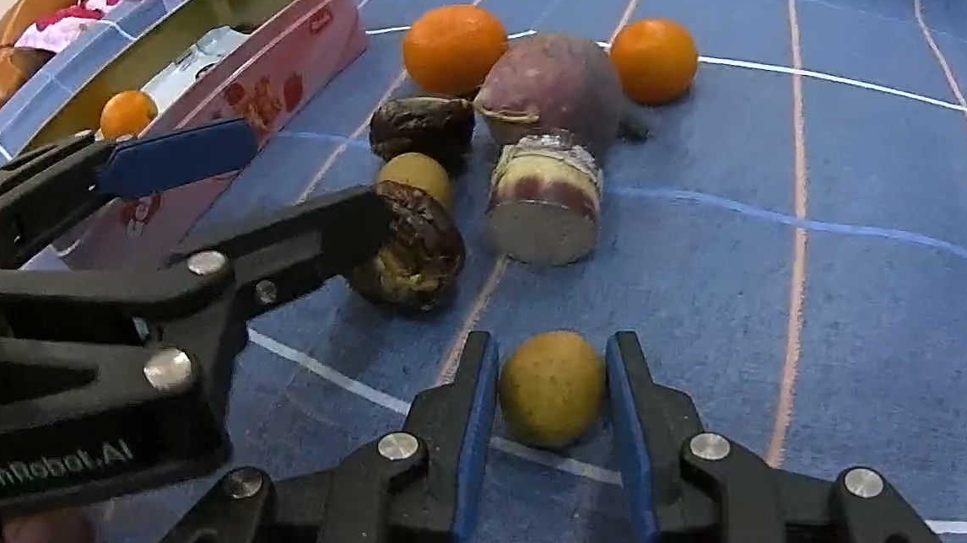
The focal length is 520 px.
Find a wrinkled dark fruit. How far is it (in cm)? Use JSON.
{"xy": [416, 270], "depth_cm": 13.2}
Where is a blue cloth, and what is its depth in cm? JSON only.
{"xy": [876, 243], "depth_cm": 14.3}
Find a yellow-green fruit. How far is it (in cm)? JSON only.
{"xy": [552, 384], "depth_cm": 10.8}
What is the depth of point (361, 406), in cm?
12.8
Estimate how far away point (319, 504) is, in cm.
6.4
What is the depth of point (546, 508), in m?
0.11
